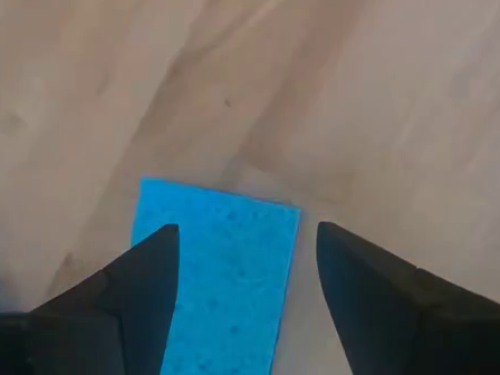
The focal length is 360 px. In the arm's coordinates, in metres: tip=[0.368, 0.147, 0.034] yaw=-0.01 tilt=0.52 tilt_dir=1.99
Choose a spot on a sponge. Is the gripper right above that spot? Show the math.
Sponge: at (218, 275)
Spot straight below the gripper: (261, 233)
Error right in the image ≈ -0.016 m
Error up in the image ≈ -0.015 m
Image right, in the arm's axes = (cos(yaw), sin(yaw)) = (cos(-0.01), sin(-0.01)) = (1.000, -0.010)
Image up, in the arm's axes = (-sin(yaw), cos(yaw)) = (0.010, 1.000)
Move = error right × image right + error up × image up = -0.016 × (1.000, -0.010) + (-0.015) × (0.010, 1.000) = (-0.016, -0.015) m
Target = tip + move = (0.368, 0.147) + (-0.016, -0.015) = (0.352, 0.132) m
Distance to move = √((-0.016)² + (-0.015)²) = 0.022 m
Lined up (within 0.02 m)? 0.022 ≥ 0.02, so no
